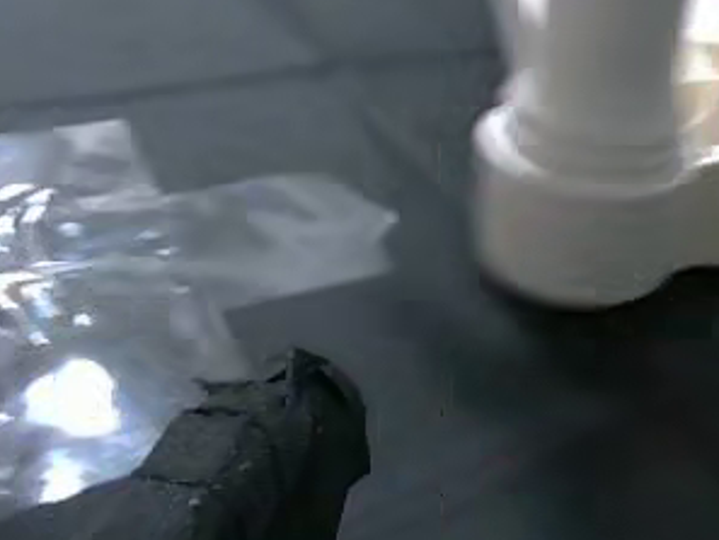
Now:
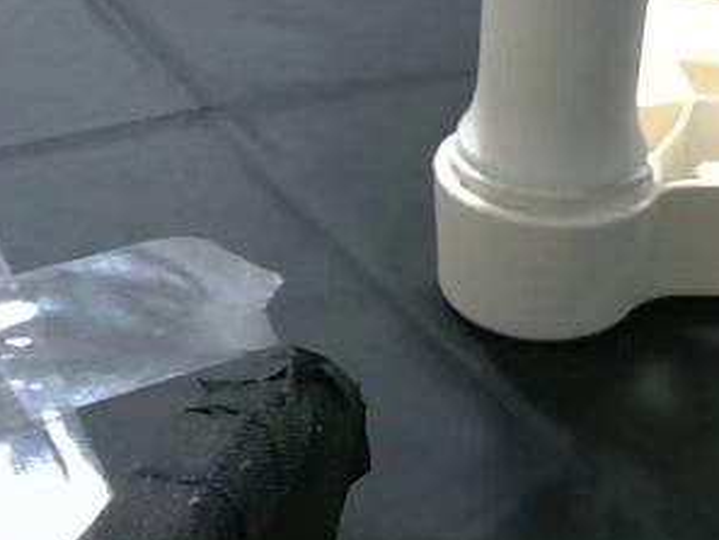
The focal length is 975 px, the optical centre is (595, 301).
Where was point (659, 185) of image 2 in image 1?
[693, 159]
